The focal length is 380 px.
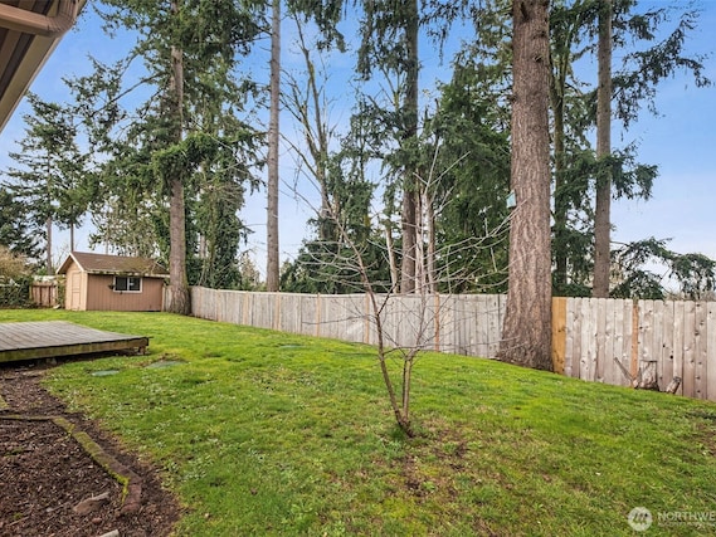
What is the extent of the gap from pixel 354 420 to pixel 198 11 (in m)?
14.2

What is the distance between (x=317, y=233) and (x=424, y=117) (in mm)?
5604

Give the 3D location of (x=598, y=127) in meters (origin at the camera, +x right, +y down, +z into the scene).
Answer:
(5.80, -3.41, 9.44)

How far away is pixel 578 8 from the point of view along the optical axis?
8627 millimetres

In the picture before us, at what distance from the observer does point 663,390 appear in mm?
5063

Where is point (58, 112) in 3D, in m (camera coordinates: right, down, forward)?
(-13.21, -6.86, 16.00)

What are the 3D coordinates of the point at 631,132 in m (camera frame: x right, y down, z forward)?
(6.69, -3.34, 9.62)

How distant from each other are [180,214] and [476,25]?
13.2 meters

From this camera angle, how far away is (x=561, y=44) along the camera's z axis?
9.31 metres

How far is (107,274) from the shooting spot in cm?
1795

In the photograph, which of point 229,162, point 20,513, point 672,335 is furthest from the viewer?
point 229,162

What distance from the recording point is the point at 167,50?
1521 centimetres

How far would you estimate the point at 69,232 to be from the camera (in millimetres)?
29197

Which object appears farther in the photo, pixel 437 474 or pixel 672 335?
pixel 672 335

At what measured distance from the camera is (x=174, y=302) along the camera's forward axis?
16439 millimetres

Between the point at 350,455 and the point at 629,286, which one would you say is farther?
the point at 629,286

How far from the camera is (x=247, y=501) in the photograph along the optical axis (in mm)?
2257

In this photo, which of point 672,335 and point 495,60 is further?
point 495,60

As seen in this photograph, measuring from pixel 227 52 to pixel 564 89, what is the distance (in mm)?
11024

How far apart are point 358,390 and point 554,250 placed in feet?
26.2

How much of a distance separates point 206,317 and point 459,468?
14463mm

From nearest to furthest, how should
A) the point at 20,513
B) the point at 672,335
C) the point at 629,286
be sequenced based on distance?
the point at 20,513 < the point at 672,335 < the point at 629,286

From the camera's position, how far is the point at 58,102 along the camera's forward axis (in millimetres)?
16784
